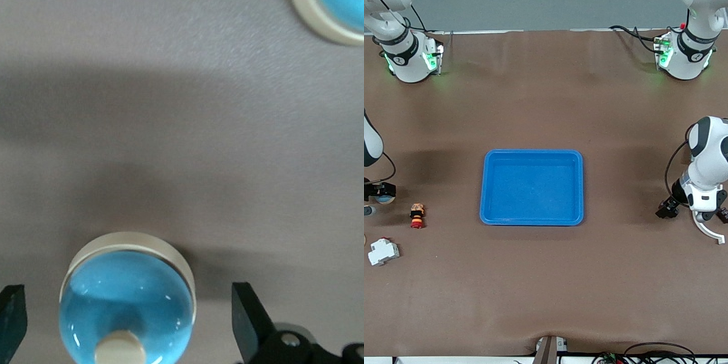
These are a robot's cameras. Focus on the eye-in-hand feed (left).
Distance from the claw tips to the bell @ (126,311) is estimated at 27 mm.
